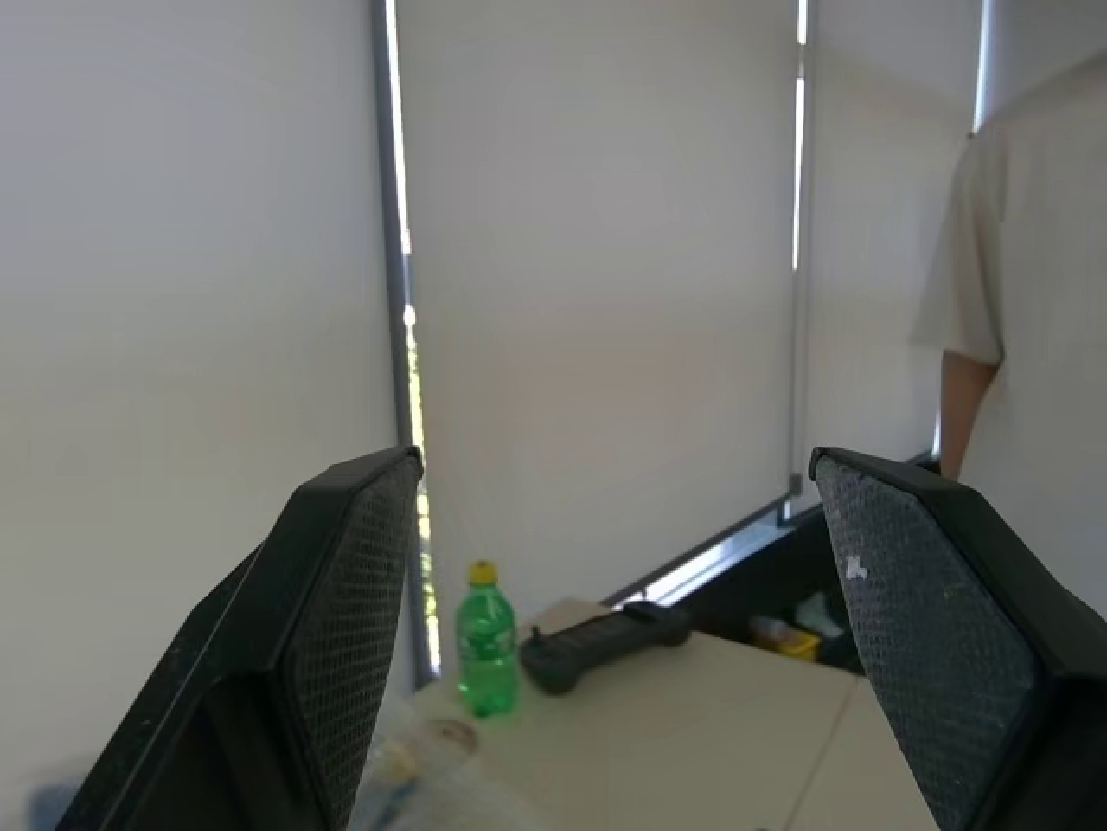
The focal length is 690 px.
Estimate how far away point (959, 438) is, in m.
0.905
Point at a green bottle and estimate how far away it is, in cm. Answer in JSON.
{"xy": [486, 637], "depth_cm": 68.5}
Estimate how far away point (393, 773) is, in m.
0.532
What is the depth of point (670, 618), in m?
0.829
